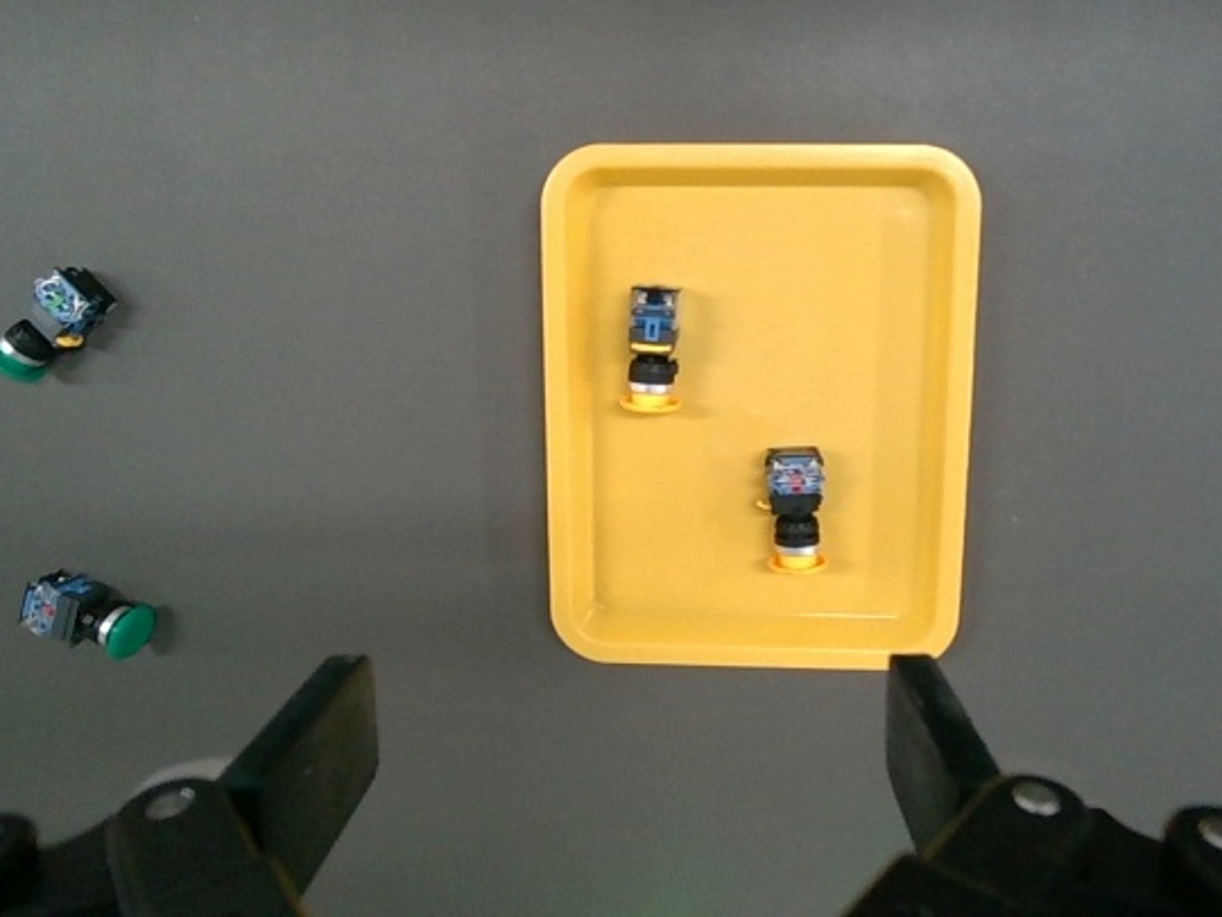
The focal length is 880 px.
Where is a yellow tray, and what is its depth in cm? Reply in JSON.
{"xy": [818, 261], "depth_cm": 55.9}
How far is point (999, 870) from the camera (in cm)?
9.2
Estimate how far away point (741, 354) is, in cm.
57.1
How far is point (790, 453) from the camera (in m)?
0.557
